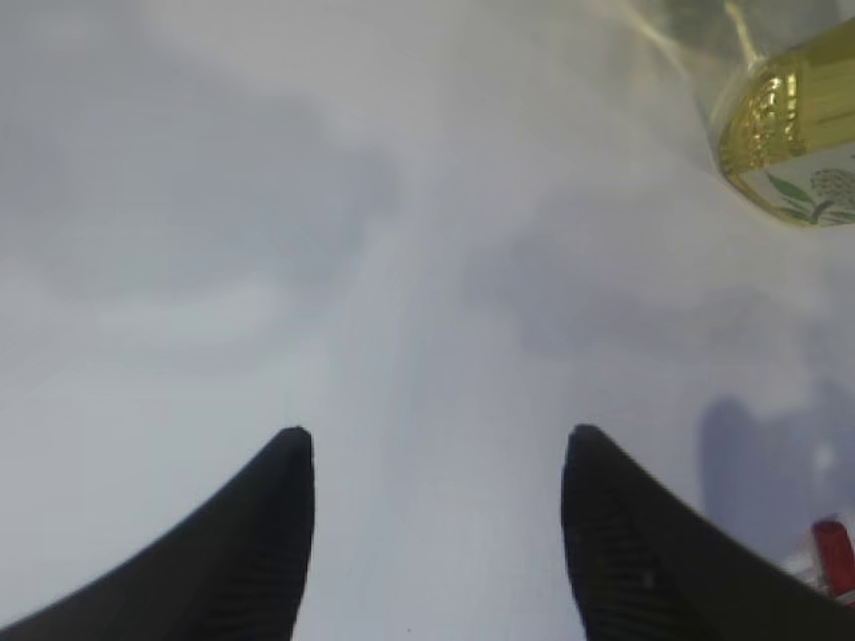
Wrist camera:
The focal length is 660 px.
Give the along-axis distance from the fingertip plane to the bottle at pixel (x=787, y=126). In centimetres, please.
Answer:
13.1
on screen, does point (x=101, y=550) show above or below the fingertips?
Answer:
below
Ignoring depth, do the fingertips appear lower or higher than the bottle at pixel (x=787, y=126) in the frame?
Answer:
lower
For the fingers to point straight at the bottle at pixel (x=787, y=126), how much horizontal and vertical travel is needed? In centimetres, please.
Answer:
right by 11.9, then up by 4.7
